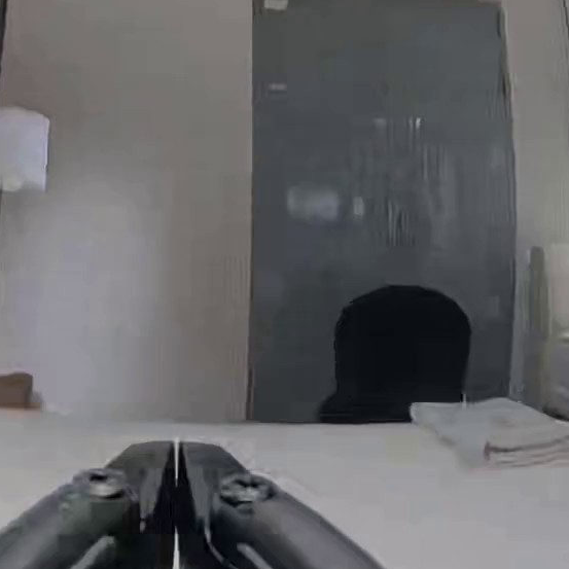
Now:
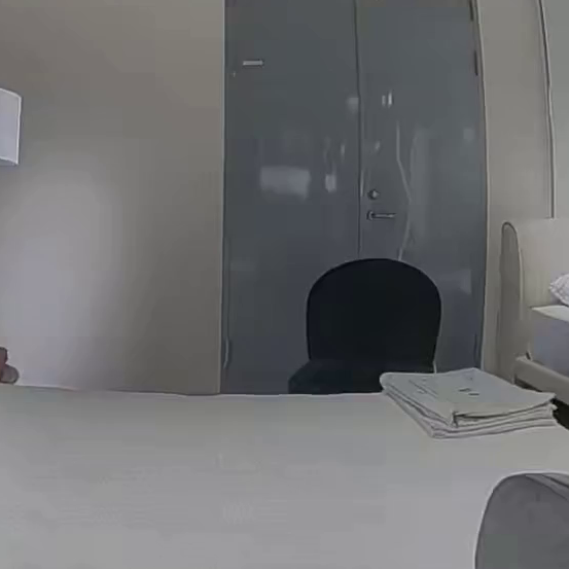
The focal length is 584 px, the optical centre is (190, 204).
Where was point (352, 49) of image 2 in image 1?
[381, 72]
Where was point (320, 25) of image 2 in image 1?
[348, 47]
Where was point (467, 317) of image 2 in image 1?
[497, 344]
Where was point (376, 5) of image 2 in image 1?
[404, 27]
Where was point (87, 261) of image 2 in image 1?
[115, 285]
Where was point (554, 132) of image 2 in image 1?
out of view
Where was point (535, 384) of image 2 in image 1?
[567, 413]
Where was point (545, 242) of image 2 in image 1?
out of view
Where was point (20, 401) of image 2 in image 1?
[46, 430]
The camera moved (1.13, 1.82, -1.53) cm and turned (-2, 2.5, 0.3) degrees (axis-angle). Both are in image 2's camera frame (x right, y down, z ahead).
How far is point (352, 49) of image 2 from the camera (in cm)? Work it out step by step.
In image 1: (381, 72)
Lens distortion: too large to triangulate
Estimated depth ≈ 303.1 cm
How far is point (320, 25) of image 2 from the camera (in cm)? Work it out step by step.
In image 1: (348, 47)
Lens distortion: too large to triangulate
Estimated depth ≈ 304.0 cm
